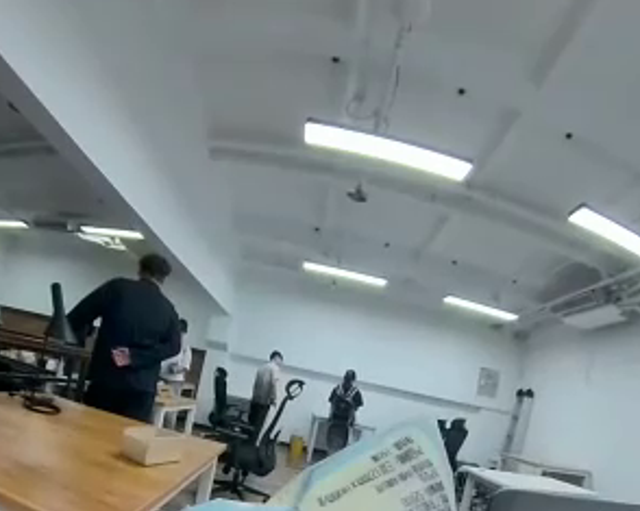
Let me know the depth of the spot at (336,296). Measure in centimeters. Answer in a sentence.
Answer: From the lens, the spot at (336,296) is about 571.1 cm away.
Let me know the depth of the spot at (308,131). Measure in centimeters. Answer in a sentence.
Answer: From the lens, the spot at (308,131) is about 236.6 cm away.
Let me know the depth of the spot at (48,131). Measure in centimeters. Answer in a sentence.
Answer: From the lens, the spot at (48,131) is about 158.6 cm away.
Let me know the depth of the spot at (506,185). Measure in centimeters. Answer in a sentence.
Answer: From the lens, the spot at (506,185) is about 346.4 cm away.
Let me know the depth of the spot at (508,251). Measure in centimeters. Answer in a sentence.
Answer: From the lens, the spot at (508,251) is about 425.6 cm away.
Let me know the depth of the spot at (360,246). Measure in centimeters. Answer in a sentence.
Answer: From the lens, the spot at (360,246) is about 507.3 cm away.
